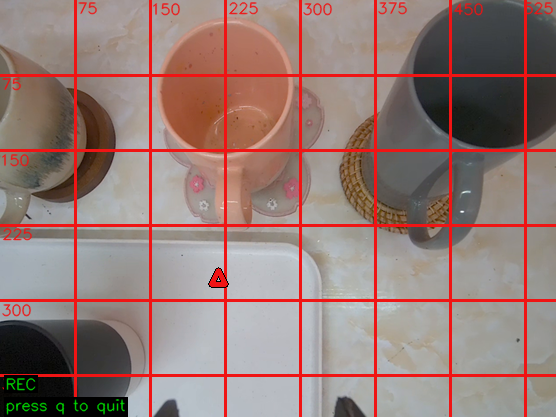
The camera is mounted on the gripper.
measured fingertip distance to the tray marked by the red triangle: 179 mm
